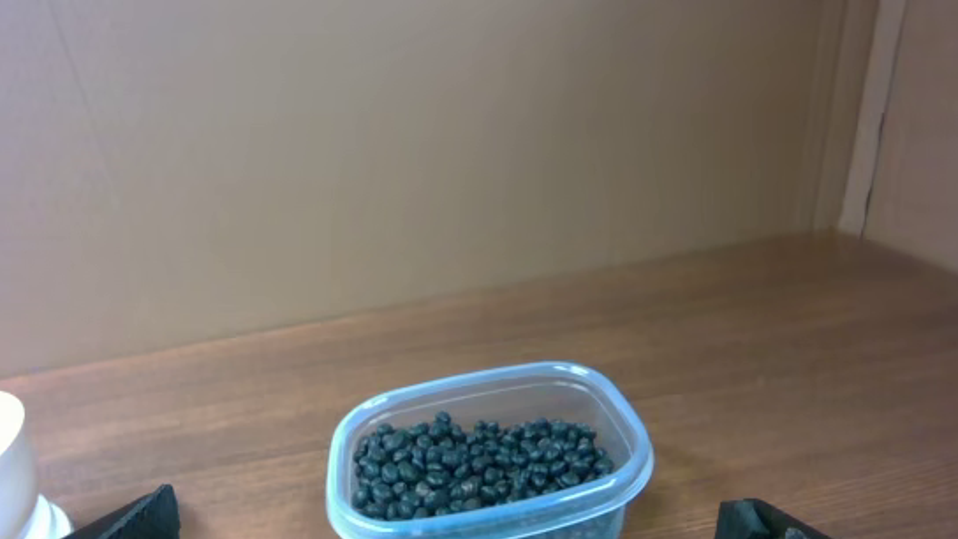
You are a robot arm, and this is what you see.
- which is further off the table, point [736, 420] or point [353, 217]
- Point [353, 217] is higher.
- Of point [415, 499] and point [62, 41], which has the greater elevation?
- Point [62, 41] is higher.
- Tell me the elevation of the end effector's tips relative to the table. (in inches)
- The drop is 7.3 inches.
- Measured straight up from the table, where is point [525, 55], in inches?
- It's 9.2 inches up.
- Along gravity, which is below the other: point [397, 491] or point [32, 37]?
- Point [397, 491] is lower.
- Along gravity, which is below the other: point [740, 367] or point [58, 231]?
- Point [740, 367] is lower.
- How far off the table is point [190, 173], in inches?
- It's 6.9 inches up.
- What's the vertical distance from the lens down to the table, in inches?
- It's 10.2 inches up.
